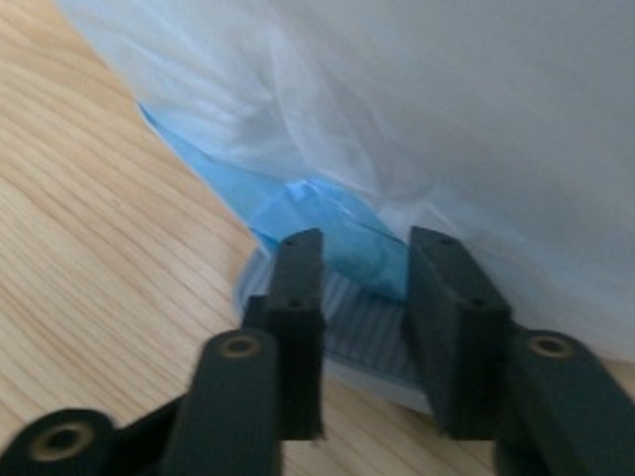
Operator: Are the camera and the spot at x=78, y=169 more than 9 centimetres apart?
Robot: yep
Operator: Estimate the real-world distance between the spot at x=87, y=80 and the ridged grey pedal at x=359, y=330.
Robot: 19.8 centimetres
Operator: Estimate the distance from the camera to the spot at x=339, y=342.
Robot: 10.8 centimetres
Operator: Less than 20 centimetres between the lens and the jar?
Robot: I can't spot any jar.
